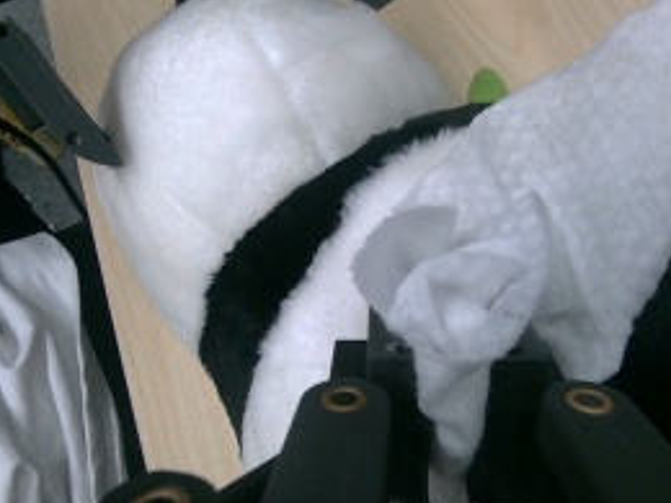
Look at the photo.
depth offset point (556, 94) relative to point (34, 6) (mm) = -1411
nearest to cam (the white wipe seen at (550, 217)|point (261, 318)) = white wipe seen at (550, 217)
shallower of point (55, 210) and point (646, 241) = point (646, 241)
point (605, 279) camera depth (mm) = 85
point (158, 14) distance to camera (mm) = 356
